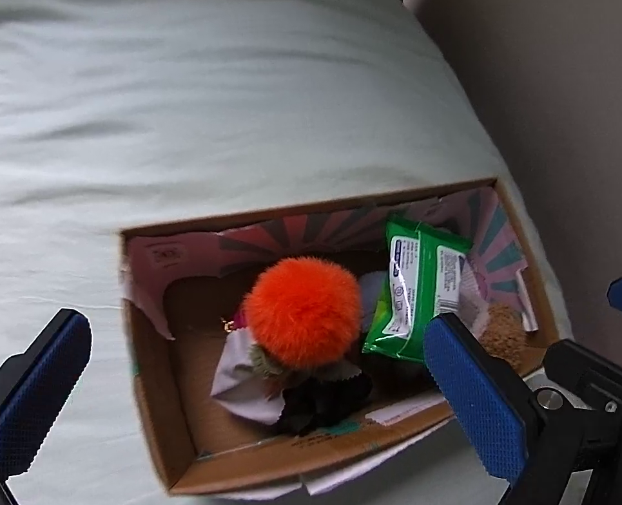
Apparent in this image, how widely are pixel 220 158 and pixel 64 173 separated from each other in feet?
0.468

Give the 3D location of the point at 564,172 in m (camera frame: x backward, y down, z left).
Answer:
(-0.487, -0.102, -0.376)

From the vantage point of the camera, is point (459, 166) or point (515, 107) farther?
point (515, 107)

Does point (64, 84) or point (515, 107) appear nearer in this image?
point (64, 84)

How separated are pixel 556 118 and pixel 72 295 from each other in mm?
625

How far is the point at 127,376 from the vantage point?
257 mm

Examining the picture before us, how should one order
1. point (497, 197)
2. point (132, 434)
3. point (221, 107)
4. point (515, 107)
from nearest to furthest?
1. point (132, 434)
2. point (497, 197)
3. point (221, 107)
4. point (515, 107)

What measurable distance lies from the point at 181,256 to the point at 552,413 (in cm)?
22.8

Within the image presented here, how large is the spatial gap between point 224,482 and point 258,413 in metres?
0.063

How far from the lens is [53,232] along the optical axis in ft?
0.893

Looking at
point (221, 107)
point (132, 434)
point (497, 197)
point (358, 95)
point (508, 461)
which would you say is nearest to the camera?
point (508, 461)

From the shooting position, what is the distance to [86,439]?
0.230 m

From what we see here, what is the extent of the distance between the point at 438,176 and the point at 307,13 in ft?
0.861

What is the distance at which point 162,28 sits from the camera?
373mm

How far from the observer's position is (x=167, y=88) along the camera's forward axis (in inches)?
13.73

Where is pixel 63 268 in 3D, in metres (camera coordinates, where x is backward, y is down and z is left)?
(-0.266, 0.017, 0.191)

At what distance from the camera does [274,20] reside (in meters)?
0.420

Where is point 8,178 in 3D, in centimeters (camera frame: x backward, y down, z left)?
(-27.2, -5.9, 26.6)

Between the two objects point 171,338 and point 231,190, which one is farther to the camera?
point 231,190

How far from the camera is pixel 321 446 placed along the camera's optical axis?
21.5cm

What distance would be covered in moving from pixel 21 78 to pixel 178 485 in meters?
0.408

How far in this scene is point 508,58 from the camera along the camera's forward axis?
52.1 cm

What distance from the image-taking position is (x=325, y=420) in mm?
248
